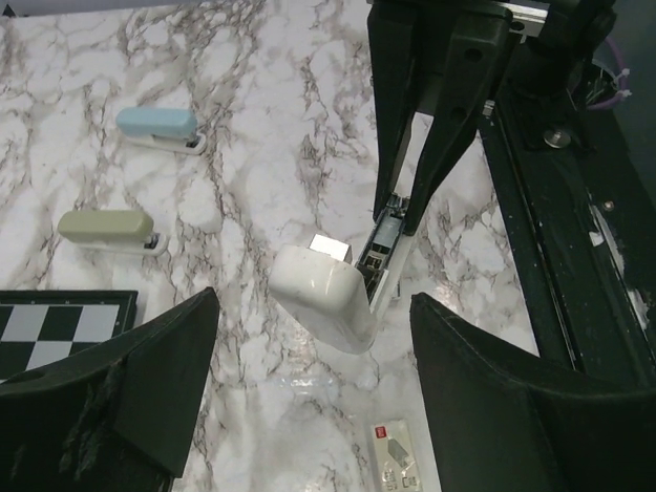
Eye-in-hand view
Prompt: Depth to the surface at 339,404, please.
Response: 358 mm

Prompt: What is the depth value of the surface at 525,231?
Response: 431 mm

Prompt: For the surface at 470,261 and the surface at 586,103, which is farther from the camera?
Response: The surface at 586,103

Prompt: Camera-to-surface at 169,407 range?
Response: 105 mm

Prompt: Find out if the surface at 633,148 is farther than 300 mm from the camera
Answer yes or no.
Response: Yes

